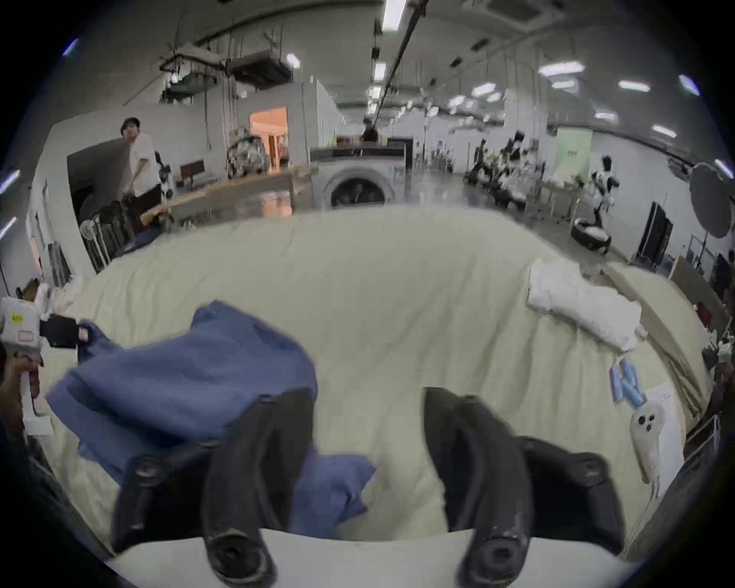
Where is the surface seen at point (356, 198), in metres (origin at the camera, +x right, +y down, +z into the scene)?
(-0.073, -0.623, 1.328)

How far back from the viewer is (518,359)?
24.1 cm

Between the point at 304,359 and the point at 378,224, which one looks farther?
the point at 378,224

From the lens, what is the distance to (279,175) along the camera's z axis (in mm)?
952

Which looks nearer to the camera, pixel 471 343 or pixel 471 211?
pixel 471 343

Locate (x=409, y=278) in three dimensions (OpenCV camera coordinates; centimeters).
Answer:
(7.9, -2.9, 40.1)

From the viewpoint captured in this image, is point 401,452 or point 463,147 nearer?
point 401,452

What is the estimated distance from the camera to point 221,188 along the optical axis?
0.812 m

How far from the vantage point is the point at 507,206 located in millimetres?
3236

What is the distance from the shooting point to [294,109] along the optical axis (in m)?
4.237

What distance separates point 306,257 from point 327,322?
219mm

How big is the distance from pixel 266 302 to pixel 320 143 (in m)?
6.582

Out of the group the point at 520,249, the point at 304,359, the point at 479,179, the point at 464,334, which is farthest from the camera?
the point at 479,179

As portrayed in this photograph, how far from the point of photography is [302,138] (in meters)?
4.782

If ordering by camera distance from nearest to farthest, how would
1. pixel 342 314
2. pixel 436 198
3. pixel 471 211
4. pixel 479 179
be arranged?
pixel 342 314 → pixel 471 211 → pixel 436 198 → pixel 479 179

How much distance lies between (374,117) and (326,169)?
6701mm

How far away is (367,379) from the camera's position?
242 millimetres

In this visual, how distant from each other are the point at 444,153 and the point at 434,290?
7741 millimetres

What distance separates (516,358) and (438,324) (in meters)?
0.125

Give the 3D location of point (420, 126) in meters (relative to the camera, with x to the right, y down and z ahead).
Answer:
(1.744, -5.468, 5.606)

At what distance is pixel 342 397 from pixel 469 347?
0.176 meters

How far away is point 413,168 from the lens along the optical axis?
6475 millimetres

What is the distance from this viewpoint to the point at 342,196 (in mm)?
1317
